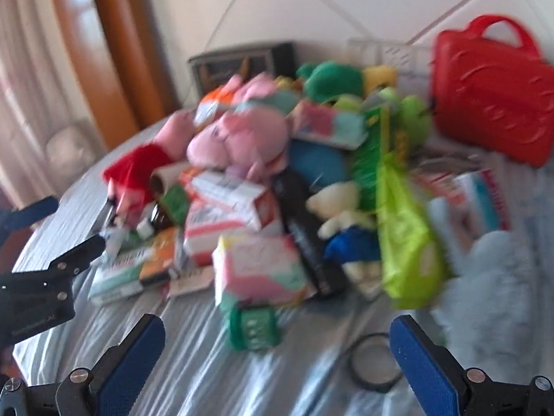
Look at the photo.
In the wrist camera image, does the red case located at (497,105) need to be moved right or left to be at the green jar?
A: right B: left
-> B
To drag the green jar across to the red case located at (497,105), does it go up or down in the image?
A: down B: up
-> B
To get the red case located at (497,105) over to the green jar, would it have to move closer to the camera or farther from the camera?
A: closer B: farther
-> A
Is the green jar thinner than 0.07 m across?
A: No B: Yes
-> B
